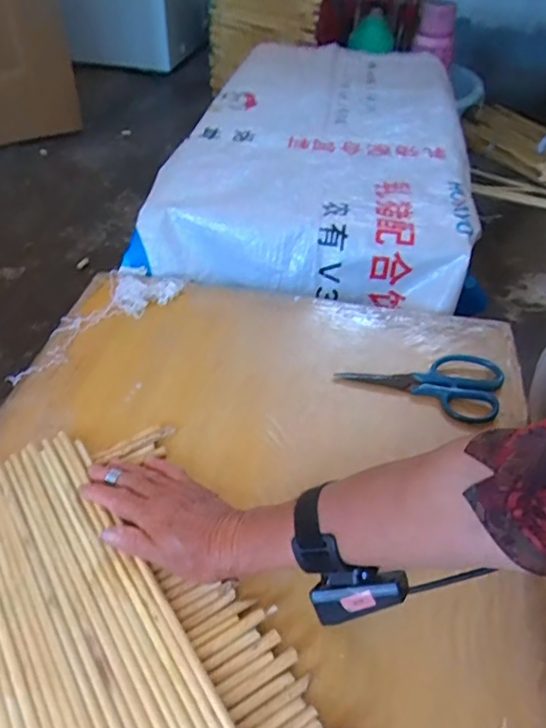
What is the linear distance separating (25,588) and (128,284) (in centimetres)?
37.2

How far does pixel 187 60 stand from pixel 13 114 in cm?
78.2

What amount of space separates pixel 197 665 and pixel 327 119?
2.948 ft

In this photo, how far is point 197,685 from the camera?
0.38 m

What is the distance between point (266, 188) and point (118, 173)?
74.6 centimetres

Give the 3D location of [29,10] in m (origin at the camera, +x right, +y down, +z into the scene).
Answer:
(-0.569, -0.826, 1.299)

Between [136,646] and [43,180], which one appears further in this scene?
[43,180]

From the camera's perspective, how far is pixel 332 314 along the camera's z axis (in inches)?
27.11

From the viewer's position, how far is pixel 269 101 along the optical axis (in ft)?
3.40

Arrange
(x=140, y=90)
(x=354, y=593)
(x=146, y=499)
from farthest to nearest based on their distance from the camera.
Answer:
(x=140, y=90)
(x=146, y=499)
(x=354, y=593)

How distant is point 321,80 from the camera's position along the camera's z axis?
1139 millimetres

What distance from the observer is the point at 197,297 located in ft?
2.34

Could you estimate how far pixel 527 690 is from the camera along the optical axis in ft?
1.32

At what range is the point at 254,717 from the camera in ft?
1.23

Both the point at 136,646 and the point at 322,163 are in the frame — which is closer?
the point at 136,646

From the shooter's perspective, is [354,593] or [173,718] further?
[354,593]

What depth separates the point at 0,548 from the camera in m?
0.44

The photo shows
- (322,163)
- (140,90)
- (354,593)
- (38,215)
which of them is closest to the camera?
(354,593)

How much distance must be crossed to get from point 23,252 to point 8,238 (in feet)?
0.17

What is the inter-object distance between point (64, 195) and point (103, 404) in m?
0.90

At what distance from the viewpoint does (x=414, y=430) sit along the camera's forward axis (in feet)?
1.85

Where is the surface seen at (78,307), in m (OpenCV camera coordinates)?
(-0.240, -0.070, 0.684)

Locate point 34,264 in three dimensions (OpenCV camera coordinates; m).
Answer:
(-0.471, -0.196, 1.096)
